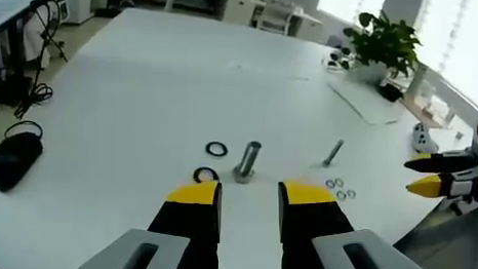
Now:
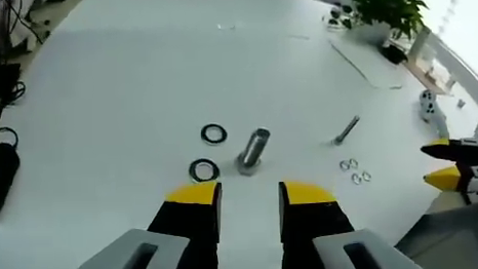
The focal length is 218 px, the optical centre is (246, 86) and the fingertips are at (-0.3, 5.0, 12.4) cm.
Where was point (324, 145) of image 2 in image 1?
[312, 166]
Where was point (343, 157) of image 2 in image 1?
[329, 177]
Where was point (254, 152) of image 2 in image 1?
[249, 161]
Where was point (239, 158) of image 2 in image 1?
[236, 169]
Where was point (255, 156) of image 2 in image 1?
[249, 165]
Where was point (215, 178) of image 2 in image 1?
[215, 181]
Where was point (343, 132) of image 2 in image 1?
[330, 155]
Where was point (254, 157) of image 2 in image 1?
[249, 166]
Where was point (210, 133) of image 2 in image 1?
[213, 149]
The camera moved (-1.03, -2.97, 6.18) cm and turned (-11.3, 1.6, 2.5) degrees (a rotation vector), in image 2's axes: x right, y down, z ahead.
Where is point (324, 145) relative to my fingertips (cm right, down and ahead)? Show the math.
In image 1: (312, 166)
Lens distortion: too large to triangulate
Depth by eye ~ 32.7 cm
Right of the camera ~ 12.6 cm
Down from the camera ~ 9.5 cm
From the fingertips = (right, down, depth) - fingertips = (12.6, 9.5, 32.7) - (-0.3, 5.0, 12.4) = (12.9, 4.5, 20.3) cm
Between the fingers? no
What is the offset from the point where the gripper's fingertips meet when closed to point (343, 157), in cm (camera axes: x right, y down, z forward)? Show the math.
In image 1: (329, 177)
Lens distortion: too large to triangulate
Depth by eye ~ 31.5 cm
Right of the camera ~ 15.6 cm
Down from the camera ~ 11.5 cm
From the fingertips = (right, down, depth) - fingertips = (15.6, 11.5, 31.5) - (-0.3, 5.0, 12.4) = (15.9, 6.5, 19.1) cm
Between the fingers? no
